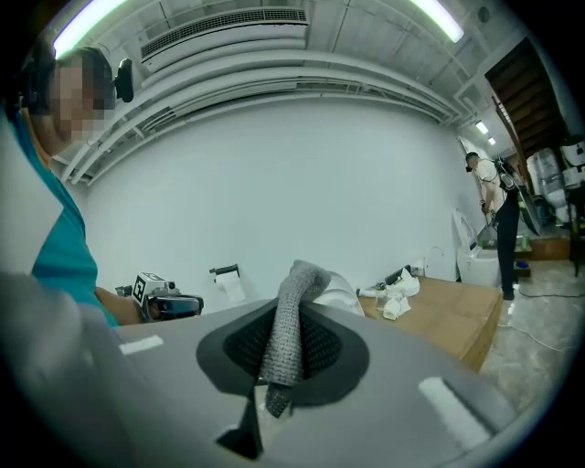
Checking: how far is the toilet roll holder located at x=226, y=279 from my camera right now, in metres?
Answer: Around 0.770 m.
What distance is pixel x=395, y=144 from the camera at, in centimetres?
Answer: About 115.2 cm from the camera.
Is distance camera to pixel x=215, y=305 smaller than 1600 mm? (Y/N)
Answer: Y
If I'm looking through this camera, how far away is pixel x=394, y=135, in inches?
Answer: I'd say 46.2 in.
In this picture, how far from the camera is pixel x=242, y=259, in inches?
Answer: I'd say 35.2 in.
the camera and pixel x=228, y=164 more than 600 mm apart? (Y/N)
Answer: Y
